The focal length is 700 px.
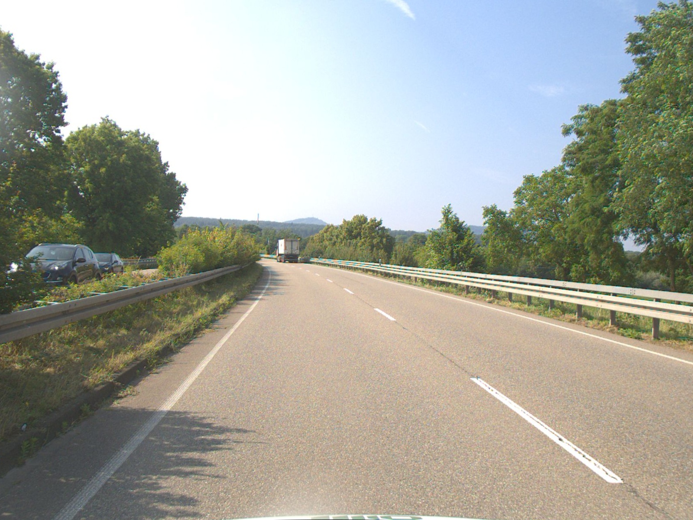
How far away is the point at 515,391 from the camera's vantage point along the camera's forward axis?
821 cm

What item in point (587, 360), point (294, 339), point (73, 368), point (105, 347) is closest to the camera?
point (73, 368)

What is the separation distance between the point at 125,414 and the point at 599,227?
106 ft

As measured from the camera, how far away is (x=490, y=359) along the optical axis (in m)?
10.6

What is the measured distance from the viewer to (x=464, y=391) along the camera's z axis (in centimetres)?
817

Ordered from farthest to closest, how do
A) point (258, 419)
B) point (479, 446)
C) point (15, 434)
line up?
1. point (258, 419)
2. point (479, 446)
3. point (15, 434)

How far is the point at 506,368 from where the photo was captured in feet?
32.2

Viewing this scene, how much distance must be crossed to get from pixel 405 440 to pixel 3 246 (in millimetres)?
3849

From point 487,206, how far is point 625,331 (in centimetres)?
4234

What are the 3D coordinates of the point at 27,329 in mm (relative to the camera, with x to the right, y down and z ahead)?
(-3498, 727, 7583)

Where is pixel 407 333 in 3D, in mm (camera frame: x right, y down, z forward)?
(1214, 1385, 13976)

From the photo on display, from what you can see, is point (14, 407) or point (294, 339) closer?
point (14, 407)

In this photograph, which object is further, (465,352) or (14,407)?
(465,352)

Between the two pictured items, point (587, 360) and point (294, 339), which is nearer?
point (587, 360)

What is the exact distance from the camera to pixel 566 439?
6.08 metres

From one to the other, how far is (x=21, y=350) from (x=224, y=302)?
11.0 meters

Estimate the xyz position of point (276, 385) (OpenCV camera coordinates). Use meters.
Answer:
(-0.84, 1.42, 8.30)

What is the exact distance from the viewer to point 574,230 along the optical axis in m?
35.0

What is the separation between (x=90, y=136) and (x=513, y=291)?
208 ft

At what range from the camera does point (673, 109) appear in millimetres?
30323

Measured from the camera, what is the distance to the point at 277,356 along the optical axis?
420 inches

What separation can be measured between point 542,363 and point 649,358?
195 centimetres

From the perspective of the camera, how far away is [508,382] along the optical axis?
346 inches
